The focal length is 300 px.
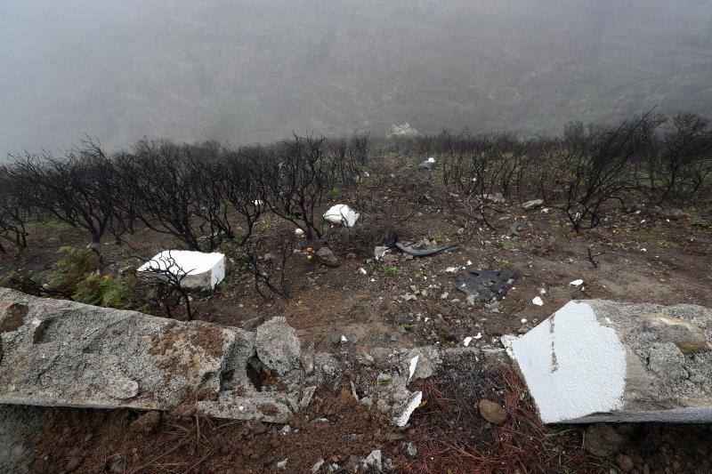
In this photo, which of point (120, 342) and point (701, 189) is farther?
point (701, 189)

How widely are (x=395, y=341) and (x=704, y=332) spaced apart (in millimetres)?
2198

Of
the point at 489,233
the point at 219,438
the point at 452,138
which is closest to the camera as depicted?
the point at 219,438

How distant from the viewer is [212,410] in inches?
82.8

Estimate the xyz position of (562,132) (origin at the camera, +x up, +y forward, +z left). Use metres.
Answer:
(8.03, 23.16, -15.89)

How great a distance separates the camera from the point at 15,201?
337 inches

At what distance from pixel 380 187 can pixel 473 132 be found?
21.2m

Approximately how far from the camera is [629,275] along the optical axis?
13.8 ft

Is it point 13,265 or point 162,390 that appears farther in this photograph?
point 13,265

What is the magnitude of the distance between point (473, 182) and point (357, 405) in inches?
319

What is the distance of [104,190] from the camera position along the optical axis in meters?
6.64

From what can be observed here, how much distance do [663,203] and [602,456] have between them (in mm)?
7464

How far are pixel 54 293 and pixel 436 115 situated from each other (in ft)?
114

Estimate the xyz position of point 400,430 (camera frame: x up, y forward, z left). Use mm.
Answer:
(-1377, 2131, -313)

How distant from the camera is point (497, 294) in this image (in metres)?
4.07

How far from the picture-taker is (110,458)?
190 cm

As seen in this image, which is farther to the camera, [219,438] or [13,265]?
[13,265]

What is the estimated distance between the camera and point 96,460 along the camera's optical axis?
191cm

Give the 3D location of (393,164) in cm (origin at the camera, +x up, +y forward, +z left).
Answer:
(288, 1198, -151)

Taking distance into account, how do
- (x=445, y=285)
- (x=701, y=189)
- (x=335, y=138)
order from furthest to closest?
1. (x=335, y=138)
2. (x=701, y=189)
3. (x=445, y=285)

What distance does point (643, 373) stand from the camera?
1.55 m

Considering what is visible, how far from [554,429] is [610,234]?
16.4 feet

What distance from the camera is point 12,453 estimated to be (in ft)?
6.44
